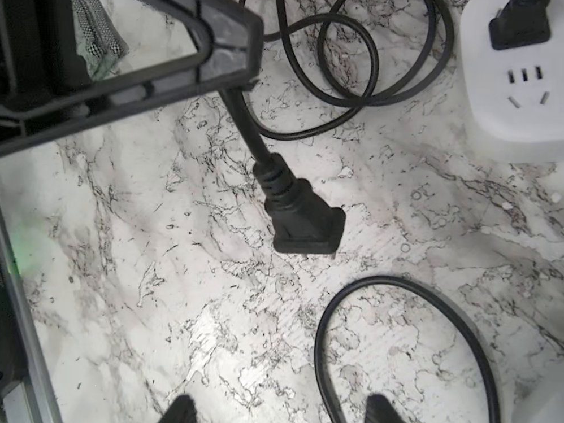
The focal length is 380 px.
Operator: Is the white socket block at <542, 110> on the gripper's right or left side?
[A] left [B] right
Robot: [B] right
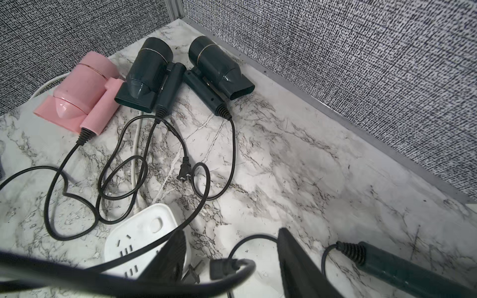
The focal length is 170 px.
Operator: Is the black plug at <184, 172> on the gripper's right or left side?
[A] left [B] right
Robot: [A] left
